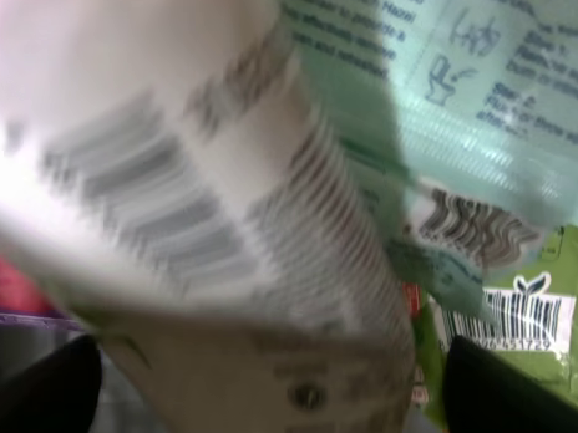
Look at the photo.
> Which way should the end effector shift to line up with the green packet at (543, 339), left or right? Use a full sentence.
Relative to the end effector, the green packet at (543, 339) falls on the right.
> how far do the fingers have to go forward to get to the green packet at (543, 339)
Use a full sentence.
The axial distance from the jaws to the green packet at (543, 339) is 16 millimetres.
